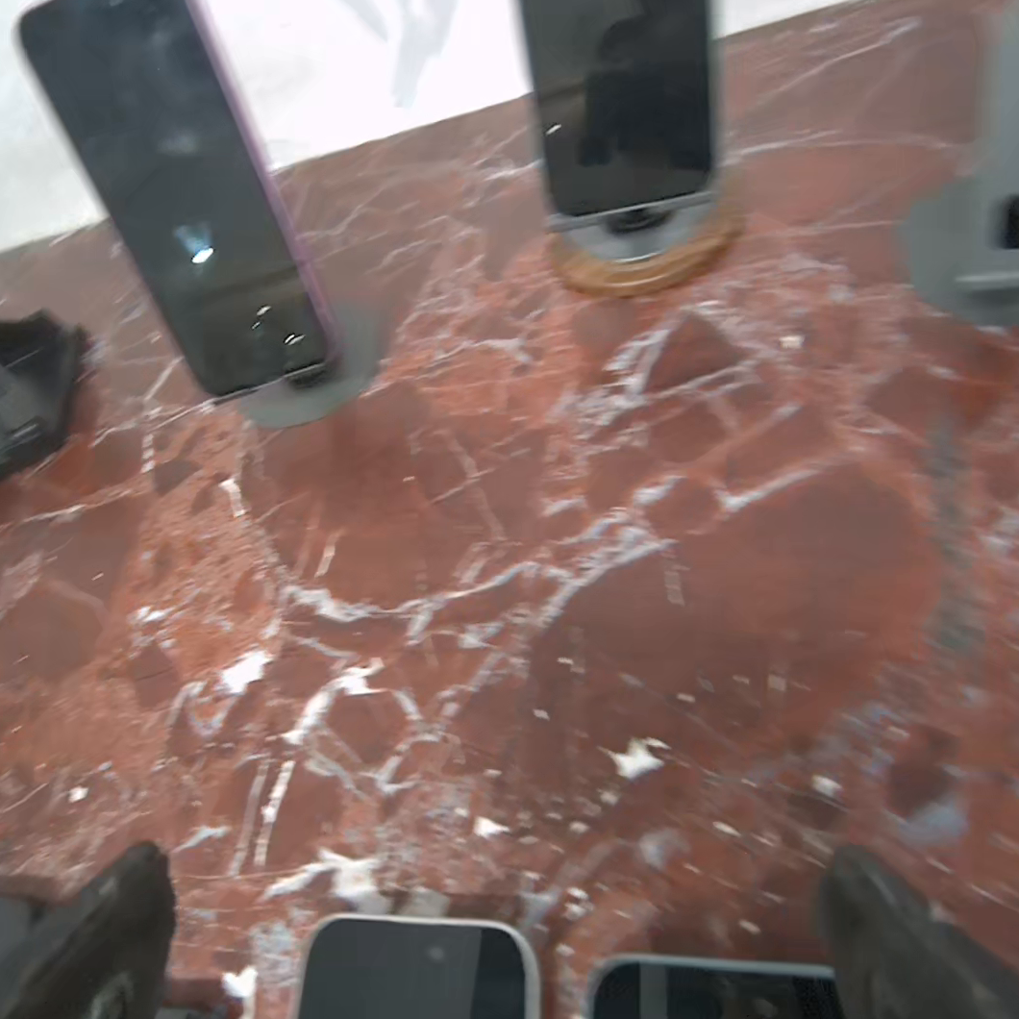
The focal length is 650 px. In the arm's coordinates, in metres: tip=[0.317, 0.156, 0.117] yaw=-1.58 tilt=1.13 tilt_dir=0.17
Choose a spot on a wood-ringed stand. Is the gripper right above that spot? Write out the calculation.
Wood-ringed stand: at (636, 257)
Where the gripper would land: (617, 939)
Error right in the picture ≈ 0.043 m
Error up in the picture ≈ 0.250 m
Picture right, in the arm's axes = (cos(yaw), sin(yaw)) = (cos(-1.58), sin(-1.58)) = (-0.009, -1.000)
Picture up, in the arm's axes = (-sin(yaw), cos(yaw)) = (1.000, -0.009)
Move = error right × picture right + error up × picture up = 0.043 × (-0.009, -1.000) + 0.250 × (1.000, -0.009) = (0.250, -0.045) m
Goal = tip + move = (0.317, 0.156) + (0.250, -0.045) = (0.567, 0.111) m
Length of the move = √(0.250² + (-0.045)²) = 0.254 m
Lined up (within 0.02 m)? 0.254 ≥ 0.02, so no
